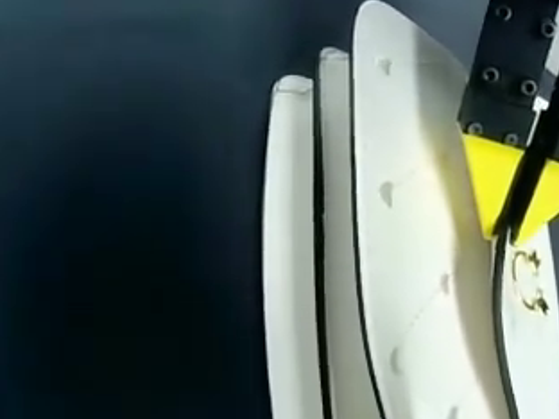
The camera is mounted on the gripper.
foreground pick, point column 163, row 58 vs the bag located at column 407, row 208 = bag located at column 407, row 208
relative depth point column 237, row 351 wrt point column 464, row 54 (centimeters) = -11.8
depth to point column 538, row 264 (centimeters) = 14.1
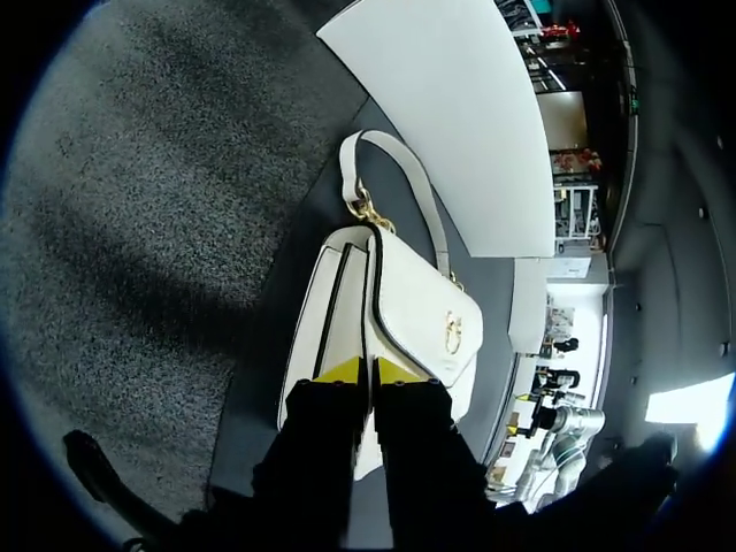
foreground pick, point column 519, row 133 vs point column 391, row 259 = point column 391, row 259
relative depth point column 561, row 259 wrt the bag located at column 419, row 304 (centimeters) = 375.0
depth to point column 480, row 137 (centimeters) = 18.6
